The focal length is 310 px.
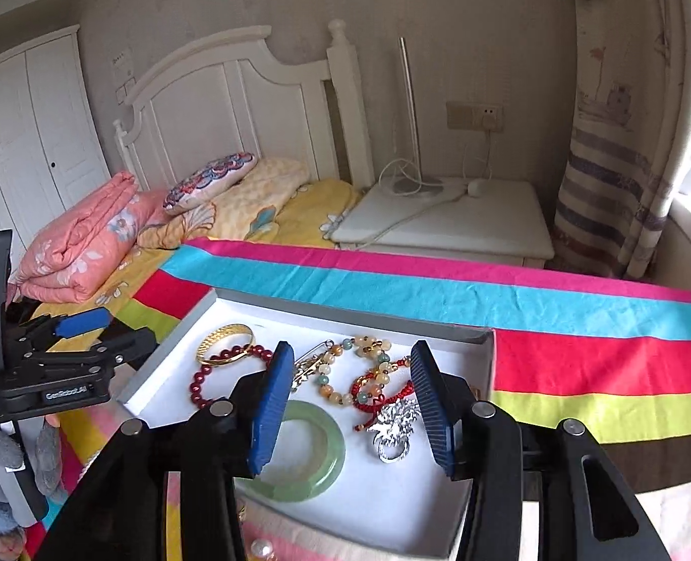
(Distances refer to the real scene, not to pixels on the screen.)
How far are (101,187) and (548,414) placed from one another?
4.790 feet

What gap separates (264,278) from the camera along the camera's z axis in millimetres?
386

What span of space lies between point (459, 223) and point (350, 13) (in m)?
0.74

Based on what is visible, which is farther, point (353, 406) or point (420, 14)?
point (420, 14)

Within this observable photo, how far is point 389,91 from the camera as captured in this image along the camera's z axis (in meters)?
0.84

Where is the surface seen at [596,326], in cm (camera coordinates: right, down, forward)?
(24.0, 4.6, 22.4)

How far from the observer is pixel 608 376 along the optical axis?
181mm

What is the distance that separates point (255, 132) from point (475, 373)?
114.8 cm

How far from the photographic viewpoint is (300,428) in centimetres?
21.3

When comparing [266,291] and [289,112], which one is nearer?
[266,291]

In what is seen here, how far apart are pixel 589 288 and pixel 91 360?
1.438 feet

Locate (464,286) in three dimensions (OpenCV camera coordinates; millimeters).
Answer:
(125, 7, 309)

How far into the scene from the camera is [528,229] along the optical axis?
0.62 metres

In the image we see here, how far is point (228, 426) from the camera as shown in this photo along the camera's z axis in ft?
0.23

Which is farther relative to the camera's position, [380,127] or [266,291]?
[380,127]

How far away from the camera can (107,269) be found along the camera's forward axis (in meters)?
0.87

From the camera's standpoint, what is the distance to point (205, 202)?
884 millimetres

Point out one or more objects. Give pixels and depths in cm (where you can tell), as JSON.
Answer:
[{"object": "multicoloured bead bracelet", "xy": [350, 370]}, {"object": "silver brooch", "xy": [395, 425], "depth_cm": 19.2}, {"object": "dark red bead bracelet", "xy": [196, 387]}, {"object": "red cord bracelet", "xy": [380, 395]}, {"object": "green jade bangle", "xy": [309, 450]}, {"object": "gold bangle", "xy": [225, 345]}]
